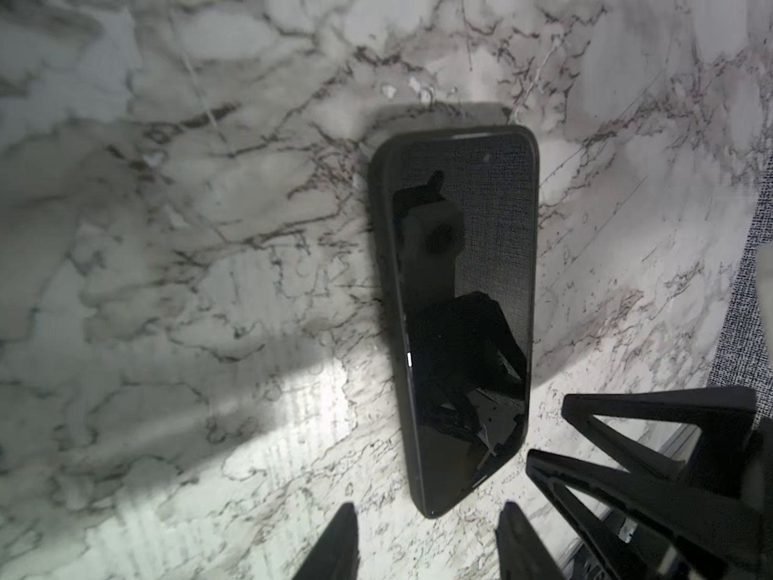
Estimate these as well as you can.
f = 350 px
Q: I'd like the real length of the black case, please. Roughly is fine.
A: 15 centimetres.
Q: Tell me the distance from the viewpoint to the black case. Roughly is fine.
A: 11 centimetres.
